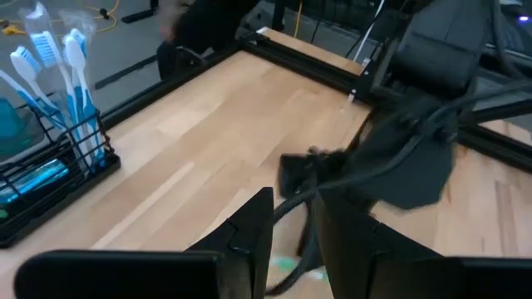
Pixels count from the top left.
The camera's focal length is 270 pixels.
Q: Please say whether the white toothbrush @ column 45, row 45 lies to the right of the robot's hand. (Y/N)
A: N
Q: Could you work out how far sideways the hand has to go to line up with the blue-and-white toothbrush @ column 75, row 40? Roughly is fine.
A: Left: 8 inches
Q: What's the approach distance from the fingertips to the blue-and-white toothbrush @ column 75, row 40? Roughly is fine.
A: Approx. 7 inches
Q: If the hand keeps moving straight where it points, how far until the fingertips are level with the white toothbrush @ column 45, row 45? Roughly is fine.
A: Approx. 7 inches
